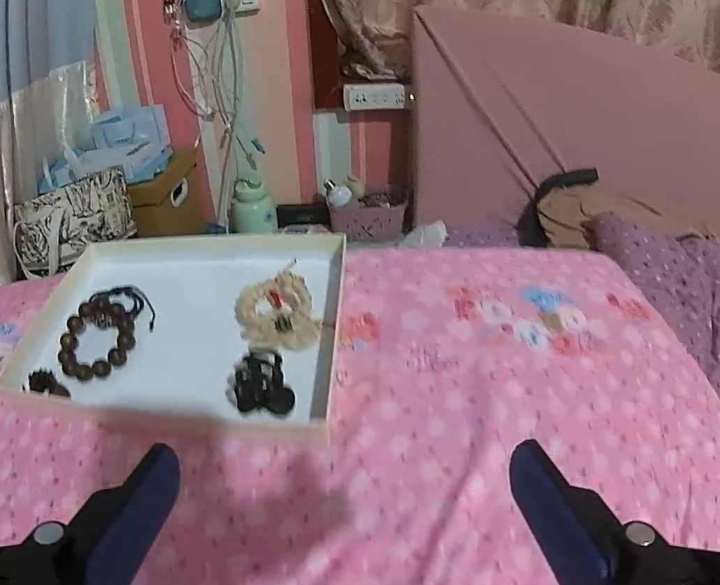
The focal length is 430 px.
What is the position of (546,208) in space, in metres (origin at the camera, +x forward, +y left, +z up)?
(0.944, -0.441, 0.202)

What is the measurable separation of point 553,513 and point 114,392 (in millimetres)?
373

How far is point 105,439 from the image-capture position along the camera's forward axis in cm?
30.0

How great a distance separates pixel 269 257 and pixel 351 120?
0.666 m

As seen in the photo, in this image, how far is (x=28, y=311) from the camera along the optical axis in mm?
408

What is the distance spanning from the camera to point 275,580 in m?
0.224

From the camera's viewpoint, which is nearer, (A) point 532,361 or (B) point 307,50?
(A) point 532,361

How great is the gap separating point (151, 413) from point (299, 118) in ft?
2.895

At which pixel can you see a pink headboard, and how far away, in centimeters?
[607,142], 93.1 centimeters

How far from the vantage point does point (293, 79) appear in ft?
3.073

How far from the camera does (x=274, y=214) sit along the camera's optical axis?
1084 millimetres

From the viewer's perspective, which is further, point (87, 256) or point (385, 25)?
point (385, 25)

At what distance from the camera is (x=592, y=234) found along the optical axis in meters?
0.881

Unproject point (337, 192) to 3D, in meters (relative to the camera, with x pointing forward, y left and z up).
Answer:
(1.035, 0.053, 0.245)

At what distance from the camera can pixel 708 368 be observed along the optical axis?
598 mm

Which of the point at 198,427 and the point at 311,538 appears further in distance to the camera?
the point at 198,427

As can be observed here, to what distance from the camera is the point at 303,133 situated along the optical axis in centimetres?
102.6

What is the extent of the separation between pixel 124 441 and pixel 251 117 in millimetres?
886
